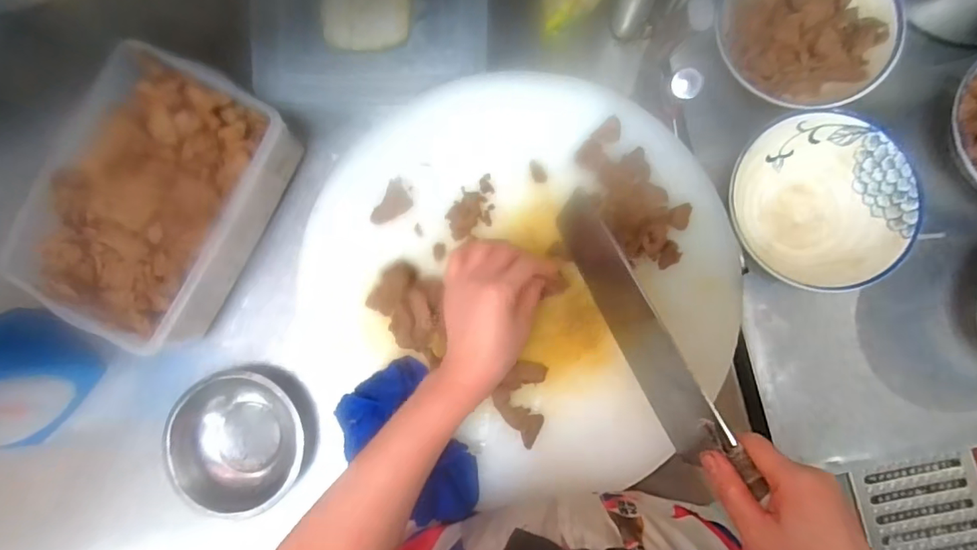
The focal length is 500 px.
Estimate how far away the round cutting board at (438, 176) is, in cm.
47.3
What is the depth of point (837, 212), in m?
0.46
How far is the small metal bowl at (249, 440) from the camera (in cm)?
51.6
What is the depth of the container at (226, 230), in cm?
52.2
